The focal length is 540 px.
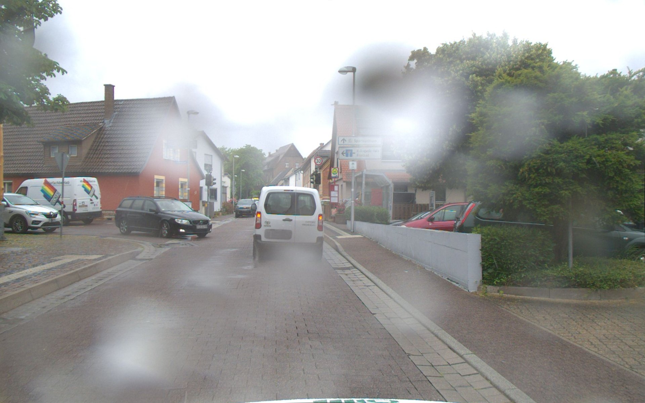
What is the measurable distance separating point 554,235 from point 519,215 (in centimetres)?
98

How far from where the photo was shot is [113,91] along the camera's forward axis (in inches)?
1461

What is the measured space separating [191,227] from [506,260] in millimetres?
14201

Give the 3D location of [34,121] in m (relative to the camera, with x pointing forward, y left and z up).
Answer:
(14.06, 7.59, 1.89)

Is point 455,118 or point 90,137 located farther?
point 90,137

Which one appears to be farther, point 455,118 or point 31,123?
point 455,118

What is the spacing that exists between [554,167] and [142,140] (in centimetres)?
3102

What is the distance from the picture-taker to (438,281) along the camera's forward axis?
961 centimetres

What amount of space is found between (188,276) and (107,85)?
30552 mm

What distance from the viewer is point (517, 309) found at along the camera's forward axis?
859 centimetres

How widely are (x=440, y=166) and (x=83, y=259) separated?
56.0 ft

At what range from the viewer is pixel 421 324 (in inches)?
264

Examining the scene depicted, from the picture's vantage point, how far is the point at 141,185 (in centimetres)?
3352

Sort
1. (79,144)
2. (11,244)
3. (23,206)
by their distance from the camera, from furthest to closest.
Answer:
1. (79,144)
2. (23,206)
3. (11,244)

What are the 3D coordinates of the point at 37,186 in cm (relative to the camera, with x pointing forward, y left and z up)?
(2978, 1594, 63)

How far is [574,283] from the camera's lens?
27.3 feet

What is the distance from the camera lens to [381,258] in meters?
13.1

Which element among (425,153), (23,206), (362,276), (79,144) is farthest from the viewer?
(79,144)

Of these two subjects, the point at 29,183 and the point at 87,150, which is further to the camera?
the point at 87,150

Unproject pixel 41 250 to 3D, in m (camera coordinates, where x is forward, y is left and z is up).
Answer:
(13.93, 7.36, -1.27)

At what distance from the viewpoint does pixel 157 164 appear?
3517cm

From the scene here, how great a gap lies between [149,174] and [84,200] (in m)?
5.57

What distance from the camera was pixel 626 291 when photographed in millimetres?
8338
